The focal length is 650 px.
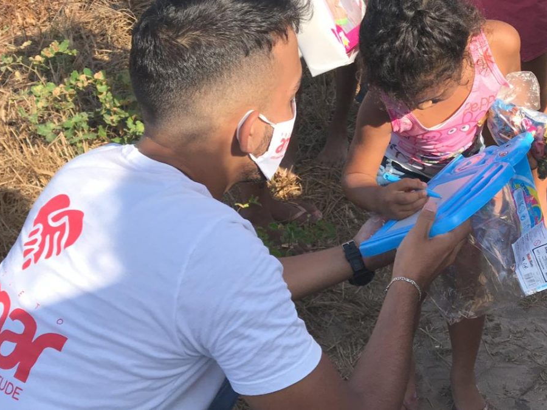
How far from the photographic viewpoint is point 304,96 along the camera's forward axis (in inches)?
162

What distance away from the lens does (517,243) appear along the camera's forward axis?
1943mm

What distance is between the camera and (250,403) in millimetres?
1424

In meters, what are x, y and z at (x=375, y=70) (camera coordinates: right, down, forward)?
(0.32, -0.42, 2.04)

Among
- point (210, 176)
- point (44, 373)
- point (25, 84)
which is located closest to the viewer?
point (44, 373)

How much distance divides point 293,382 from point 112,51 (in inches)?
129

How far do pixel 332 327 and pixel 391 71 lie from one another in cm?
130

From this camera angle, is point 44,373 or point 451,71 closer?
point 44,373

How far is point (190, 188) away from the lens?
1.50m

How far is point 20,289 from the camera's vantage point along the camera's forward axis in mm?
1476

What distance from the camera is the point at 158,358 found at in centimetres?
139

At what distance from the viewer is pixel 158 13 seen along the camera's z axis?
1.66 m

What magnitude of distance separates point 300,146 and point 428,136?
5.42ft

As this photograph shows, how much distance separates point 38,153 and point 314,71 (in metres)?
1.49

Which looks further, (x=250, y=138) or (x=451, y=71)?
(x=451, y=71)

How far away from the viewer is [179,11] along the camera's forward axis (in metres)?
1.61

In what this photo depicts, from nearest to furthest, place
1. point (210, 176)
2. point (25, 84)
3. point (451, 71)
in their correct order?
point (210, 176) → point (451, 71) → point (25, 84)

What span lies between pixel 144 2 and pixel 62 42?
3.23ft

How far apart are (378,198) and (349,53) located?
103 centimetres

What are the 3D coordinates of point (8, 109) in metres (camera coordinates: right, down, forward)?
(-1.50, -0.54, 3.69)

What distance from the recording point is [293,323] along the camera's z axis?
1383 mm

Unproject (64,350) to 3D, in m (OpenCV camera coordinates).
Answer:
(-0.45, 0.31, 1.40)

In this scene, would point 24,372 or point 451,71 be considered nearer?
point 24,372
